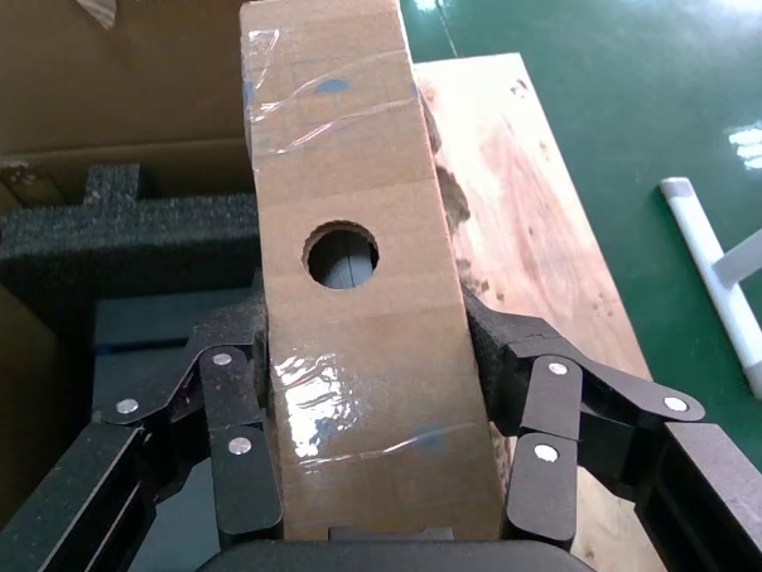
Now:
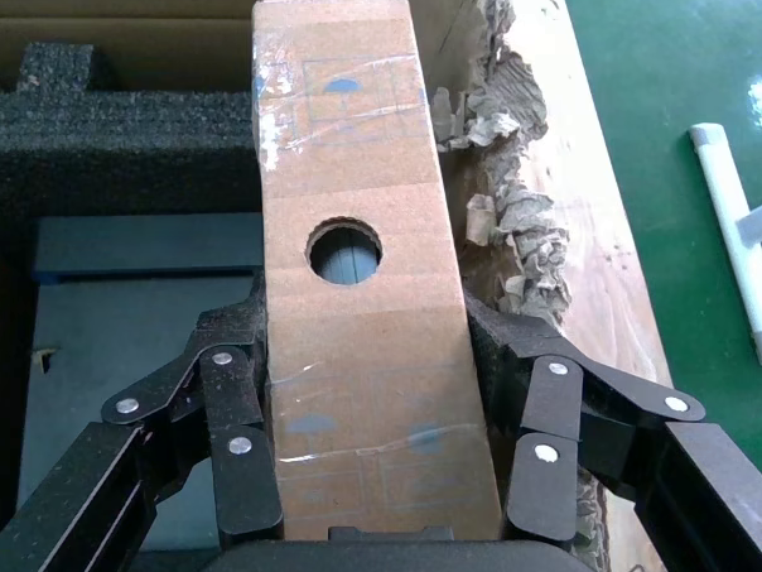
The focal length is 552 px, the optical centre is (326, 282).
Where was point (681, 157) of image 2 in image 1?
[654, 210]
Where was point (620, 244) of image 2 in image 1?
[604, 292]
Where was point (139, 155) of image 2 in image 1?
[179, 247]
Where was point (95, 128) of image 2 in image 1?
[144, 227]
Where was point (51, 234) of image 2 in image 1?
[105, 313]
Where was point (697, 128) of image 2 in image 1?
[666, 182]
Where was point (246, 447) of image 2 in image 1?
on the gripper
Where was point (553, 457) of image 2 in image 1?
on the gripper
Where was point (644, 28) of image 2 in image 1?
[606, 98]
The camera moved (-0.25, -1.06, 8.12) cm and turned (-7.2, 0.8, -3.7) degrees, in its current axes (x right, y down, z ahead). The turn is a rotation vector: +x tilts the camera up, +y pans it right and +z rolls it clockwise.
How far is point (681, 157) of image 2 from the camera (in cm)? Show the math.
Same point in image 1: (654, 210)
Lens distortion: small
With the camera's turn undone = (654, 210) rotated by (7.2, -0.8, 3.7) degrees = (657, 161)
Disparity in x = 657 − 681 = -24 px
Pixels from centre = 657 − 326 = 331 px
Depth = (focal length × move right − pixels from centre × move ahead) ÷ disparity = (552 × (-0.25) − 331 × 8.12) ÷ (-24) = (-138 − 2687.72) ÷ (-24) = -2825.72 ÷ (-24) = 117.7 cm
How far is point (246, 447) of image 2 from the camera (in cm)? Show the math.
Same point in image 1: it moves with the camera, so can't triangulate
Estimated depth ≈ 9.1 cm
